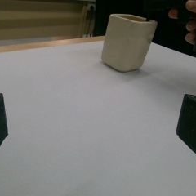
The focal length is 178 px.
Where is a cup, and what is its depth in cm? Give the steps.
Pixel: (127, 40)
Opposite edges: (104, 37), (148, 49)
Size in the image = sqrt((148 - 104)^2 + (49 - 37)^2) = 46 px
True size: about 9.8 cm
Depth = focal length * true size / size in the image = 178 * 9.8 / 46 = 37.9 cm
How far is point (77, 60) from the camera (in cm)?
42.4
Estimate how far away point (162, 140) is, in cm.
23.2
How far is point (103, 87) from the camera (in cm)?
33.0
